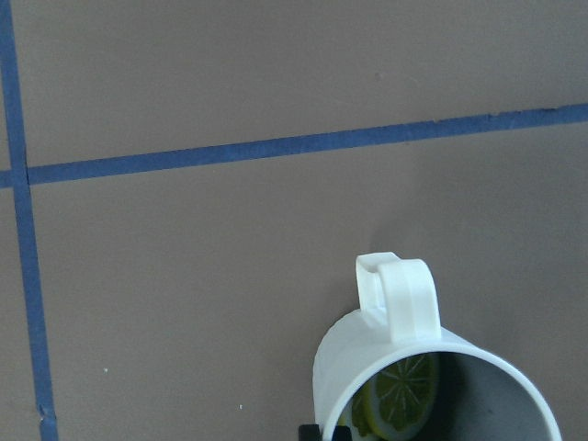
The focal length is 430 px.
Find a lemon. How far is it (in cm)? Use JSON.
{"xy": [399, 394], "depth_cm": 21.5}
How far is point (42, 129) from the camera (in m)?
0.24
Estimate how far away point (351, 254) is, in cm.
23.9
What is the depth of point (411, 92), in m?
0.24
